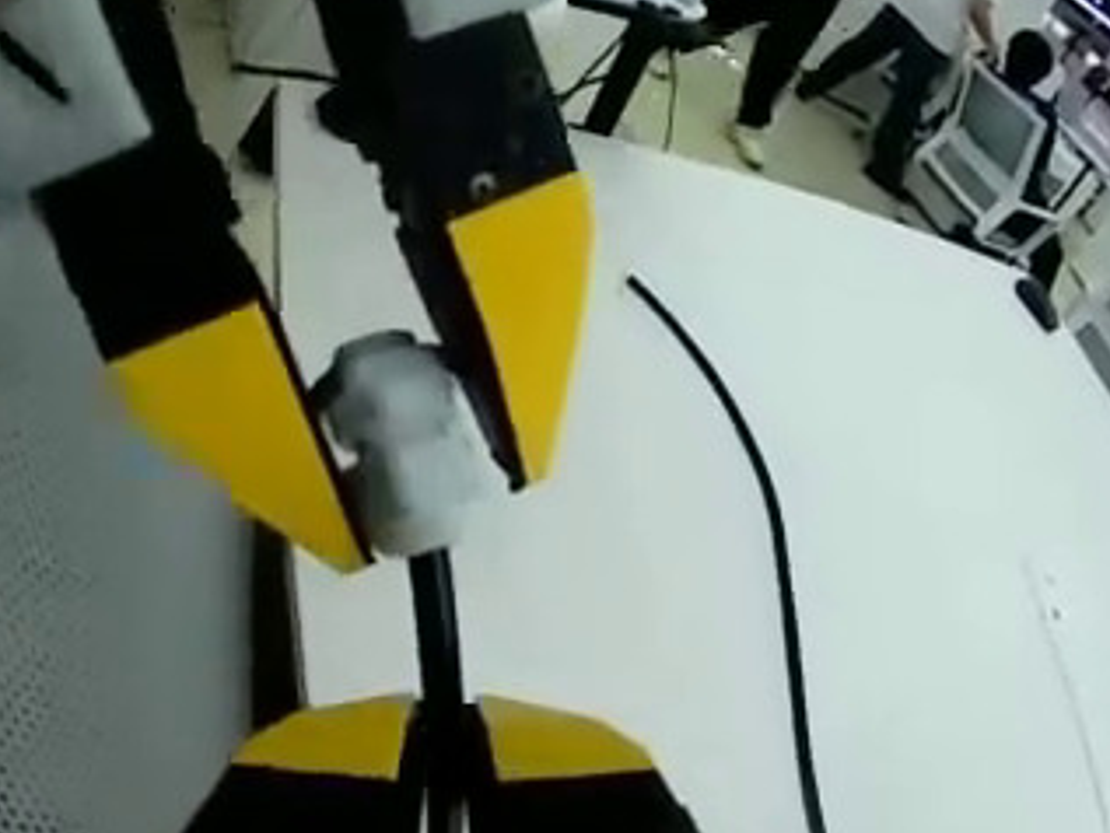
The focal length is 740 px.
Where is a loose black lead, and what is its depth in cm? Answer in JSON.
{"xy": [772, 512], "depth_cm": 40.5}
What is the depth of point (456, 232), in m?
0.091
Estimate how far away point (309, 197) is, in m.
0.446
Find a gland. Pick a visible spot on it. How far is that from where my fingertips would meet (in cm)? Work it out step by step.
Where the fingertips would meet: at (477, 710), depth ≈ 12.5 cm
Gland: at (393, 446), depth ≈ 9.9 cm
Forward = object depth - fingertip depth = 9.9 - 12.5 = -2.6 cm
Right of the fingertips ≈ -1.2 cm
Down from the fingertips ≈ -5.2 cm
Straight-line distance = sqrt(forward^2 + right^2 + down^2) = sqrt((-2.6)^2 + (-1.2)^2 + (-5.2)^2) = 5.9 cm
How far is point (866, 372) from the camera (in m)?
0.546
